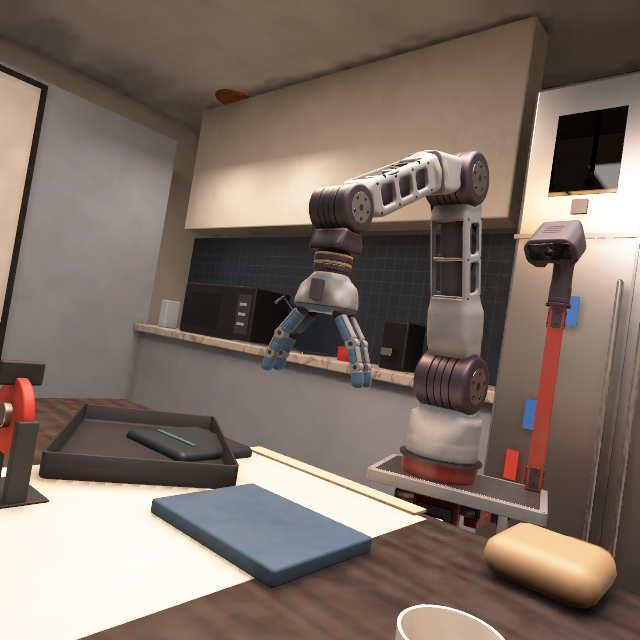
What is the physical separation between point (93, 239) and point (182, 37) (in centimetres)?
165.8

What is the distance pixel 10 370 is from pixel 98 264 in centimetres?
372.5

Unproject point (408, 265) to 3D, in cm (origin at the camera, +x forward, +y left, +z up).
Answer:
(337.1, -57.9, 35.6)

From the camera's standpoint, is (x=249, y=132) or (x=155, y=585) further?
(x=249, y=132)

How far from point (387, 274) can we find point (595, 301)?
5.206 ft

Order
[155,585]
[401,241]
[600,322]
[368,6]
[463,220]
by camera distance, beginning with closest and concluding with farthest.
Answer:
[155,585] < [463,220] < [600,322] < [368,6] < [401,241]

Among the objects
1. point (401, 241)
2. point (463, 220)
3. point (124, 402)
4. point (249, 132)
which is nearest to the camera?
point (463, 220)

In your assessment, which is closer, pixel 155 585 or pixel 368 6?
pixel 155 585

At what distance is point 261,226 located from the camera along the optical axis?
4.061 metres

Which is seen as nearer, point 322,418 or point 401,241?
point 322,418

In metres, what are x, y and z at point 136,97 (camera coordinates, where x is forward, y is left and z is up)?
(4.781, 1.702, 2.063)

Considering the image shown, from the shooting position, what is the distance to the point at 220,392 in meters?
3.691

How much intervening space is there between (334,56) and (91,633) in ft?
12.374

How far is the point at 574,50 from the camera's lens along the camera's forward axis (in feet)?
10.179

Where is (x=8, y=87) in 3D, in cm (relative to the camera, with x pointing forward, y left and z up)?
(355.3, 214.7, 160.2)

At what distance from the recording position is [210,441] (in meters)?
1.156

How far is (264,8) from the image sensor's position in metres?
3.158

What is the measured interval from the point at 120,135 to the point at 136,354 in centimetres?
182.3

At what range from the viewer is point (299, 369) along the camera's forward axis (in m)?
3.228

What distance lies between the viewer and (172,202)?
17.230 ft

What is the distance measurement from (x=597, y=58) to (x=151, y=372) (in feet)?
12.718

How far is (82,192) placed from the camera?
4.013 metres

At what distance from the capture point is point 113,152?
4167mm
